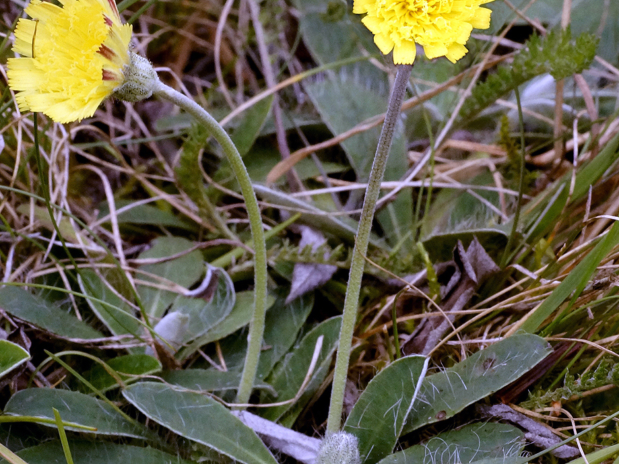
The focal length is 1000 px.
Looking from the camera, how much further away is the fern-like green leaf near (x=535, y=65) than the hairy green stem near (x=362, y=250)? The gap is 2.7 centimetres.
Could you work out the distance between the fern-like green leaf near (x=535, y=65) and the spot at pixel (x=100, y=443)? About 10.7 centimetres apart.
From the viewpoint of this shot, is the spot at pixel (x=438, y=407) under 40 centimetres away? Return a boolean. True
